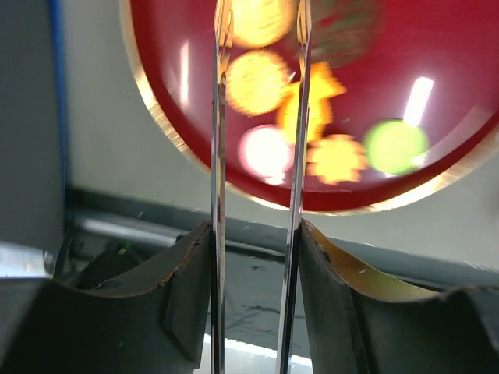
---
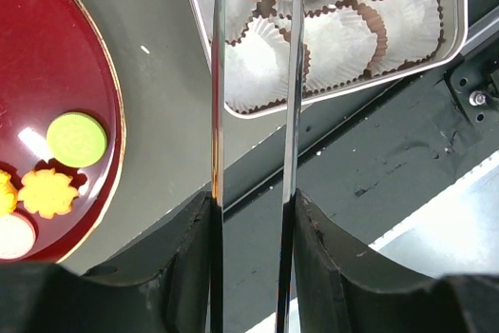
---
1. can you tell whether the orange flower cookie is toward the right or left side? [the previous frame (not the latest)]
right
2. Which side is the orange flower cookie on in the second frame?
left
